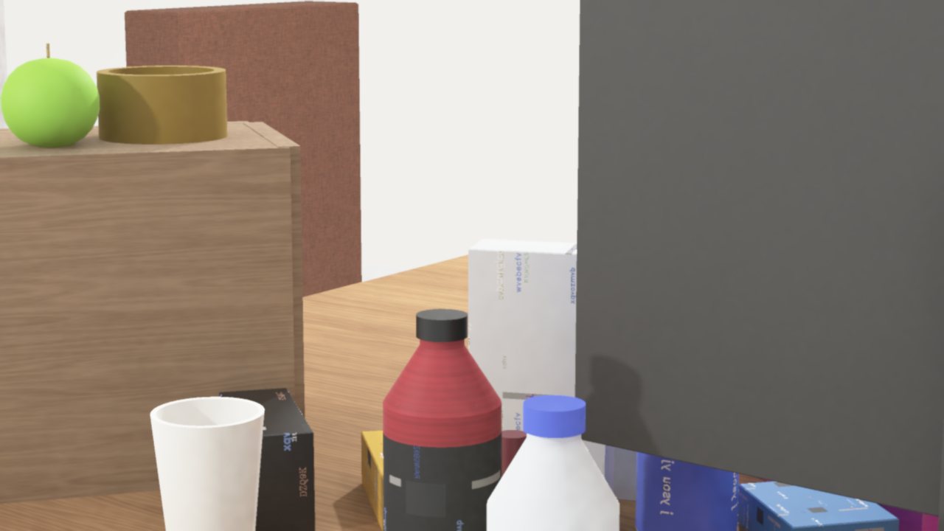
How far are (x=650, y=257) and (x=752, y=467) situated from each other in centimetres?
13.6

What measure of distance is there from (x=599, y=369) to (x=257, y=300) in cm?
28.4

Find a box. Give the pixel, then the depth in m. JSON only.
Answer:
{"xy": [807, 510], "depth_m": 1.124}

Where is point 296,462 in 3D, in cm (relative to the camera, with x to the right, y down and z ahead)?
(-11.4, 12.7, 114.9)

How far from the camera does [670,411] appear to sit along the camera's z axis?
1.052 meters

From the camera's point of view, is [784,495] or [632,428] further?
[784,495]

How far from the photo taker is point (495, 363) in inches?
45.96

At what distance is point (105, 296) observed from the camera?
121.4cm

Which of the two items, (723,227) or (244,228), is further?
(244,228)

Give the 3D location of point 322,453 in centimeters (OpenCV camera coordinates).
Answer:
(-11.2, 14.1, 133.8)

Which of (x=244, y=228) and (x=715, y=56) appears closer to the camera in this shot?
(x=715, y=56)

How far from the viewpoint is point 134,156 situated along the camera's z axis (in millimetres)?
1203

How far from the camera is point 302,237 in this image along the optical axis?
353.1cm

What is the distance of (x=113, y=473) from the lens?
1.238m

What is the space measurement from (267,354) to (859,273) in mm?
462

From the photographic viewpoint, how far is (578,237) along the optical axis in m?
1.075

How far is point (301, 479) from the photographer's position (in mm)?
1152

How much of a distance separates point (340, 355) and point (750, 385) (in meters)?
0.685
